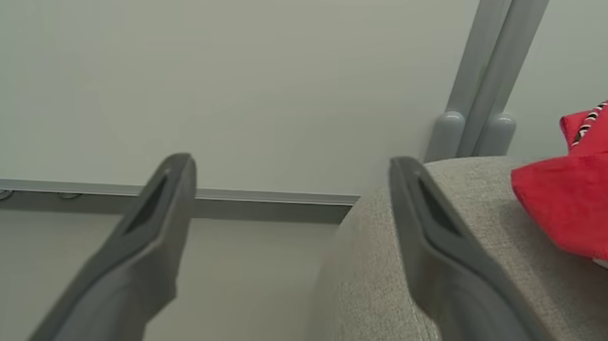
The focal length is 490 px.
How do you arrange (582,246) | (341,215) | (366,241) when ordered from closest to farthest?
(582,246), (366,241), (341,215)

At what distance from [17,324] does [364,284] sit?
0.491 meters

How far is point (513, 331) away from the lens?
7.1 cm

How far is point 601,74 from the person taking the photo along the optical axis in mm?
637

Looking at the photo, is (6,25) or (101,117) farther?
(101,117)

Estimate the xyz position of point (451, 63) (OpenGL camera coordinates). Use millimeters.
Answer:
(186, 135, -617)

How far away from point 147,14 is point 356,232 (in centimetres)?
36.1

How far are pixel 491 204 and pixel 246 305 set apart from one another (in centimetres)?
41.2

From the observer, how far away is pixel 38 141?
2.121ft

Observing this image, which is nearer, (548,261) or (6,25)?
(548,261)

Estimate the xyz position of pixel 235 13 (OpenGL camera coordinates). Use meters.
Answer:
(-0.080, 0.184, -0.555)

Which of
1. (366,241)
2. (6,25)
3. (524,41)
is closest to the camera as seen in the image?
(366,241)

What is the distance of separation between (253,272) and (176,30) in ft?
1.164

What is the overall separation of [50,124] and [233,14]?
29.7 cm

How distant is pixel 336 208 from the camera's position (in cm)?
83.1

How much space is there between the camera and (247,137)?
0.665m

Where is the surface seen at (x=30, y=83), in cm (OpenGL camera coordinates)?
(-34.9, 11.0, -59.1)

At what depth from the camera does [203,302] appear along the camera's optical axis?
659 mm

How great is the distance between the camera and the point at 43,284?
64.9 centimetres

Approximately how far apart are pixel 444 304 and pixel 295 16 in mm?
523

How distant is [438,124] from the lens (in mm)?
662

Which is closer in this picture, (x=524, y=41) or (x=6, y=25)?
(x=6, y=25)

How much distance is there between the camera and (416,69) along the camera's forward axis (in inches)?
24.38
